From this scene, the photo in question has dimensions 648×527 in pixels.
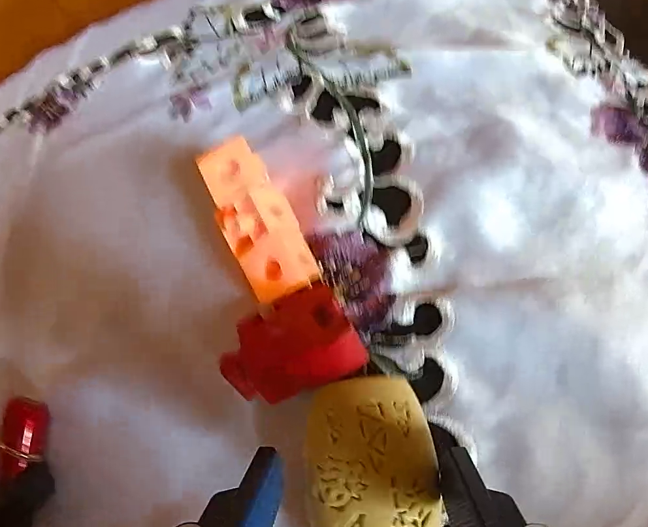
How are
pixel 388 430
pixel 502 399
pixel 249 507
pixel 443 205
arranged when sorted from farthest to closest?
pixel 443 205, pixel 502 399, pixel 388 430, pixel 249 507

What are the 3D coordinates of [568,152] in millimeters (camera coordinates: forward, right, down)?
(165, 115, -60)

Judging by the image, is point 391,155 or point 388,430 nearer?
point 388,430

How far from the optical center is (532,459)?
0.117 m

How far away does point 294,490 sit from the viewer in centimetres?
12.8

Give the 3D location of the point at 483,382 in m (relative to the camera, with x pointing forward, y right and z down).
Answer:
(0.132, 0.057, 0.041)

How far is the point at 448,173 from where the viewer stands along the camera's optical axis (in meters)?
0.169

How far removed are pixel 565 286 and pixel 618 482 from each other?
83mm

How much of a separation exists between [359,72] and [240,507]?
0.671 ft

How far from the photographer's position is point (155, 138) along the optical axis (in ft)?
0.683

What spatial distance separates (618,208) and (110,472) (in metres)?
0.260

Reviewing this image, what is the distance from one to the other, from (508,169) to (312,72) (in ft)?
0.378

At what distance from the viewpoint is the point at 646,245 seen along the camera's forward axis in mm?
142

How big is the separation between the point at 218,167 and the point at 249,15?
17.2cm

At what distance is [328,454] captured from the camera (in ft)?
0.334

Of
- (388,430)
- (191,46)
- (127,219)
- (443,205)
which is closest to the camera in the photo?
(388,430)

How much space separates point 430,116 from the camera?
18.3 centimetres

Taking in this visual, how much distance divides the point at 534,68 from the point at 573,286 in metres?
0.133

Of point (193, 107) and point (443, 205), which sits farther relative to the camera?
point (193, 107)

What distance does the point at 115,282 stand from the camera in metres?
0.176

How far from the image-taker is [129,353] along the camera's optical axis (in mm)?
161

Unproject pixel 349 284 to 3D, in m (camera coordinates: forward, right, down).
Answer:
(0.155, 0.010, 0.008)

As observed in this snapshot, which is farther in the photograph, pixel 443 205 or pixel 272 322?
pixel 443 205
